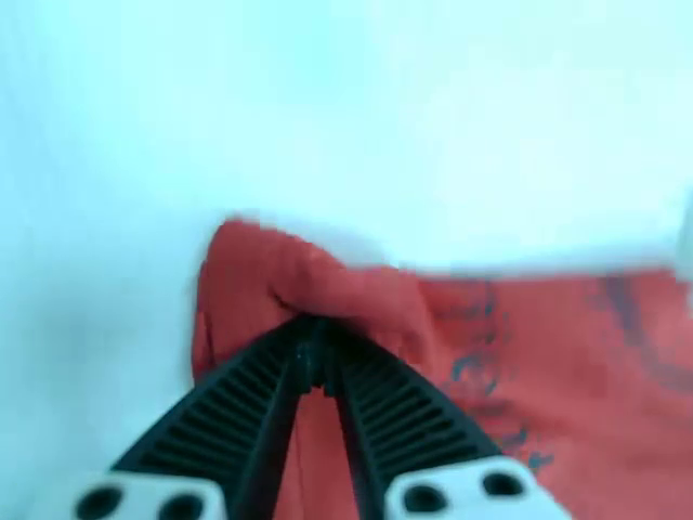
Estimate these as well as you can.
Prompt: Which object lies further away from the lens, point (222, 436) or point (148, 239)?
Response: Comparing how far point (222, 436) and point (148, 239) are from the camera, the farther is point (148, 239).

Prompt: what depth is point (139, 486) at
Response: In this image, the depth of point (139, 486) is roughly 2.9 in.

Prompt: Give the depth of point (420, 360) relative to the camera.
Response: From the viewpoint of this photo, point (420, 360) is 5.3 in away.

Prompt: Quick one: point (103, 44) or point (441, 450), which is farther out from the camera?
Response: Between point (441, 450) and point (103, 44), the greater distance from the camera belongs to point (103, 44).

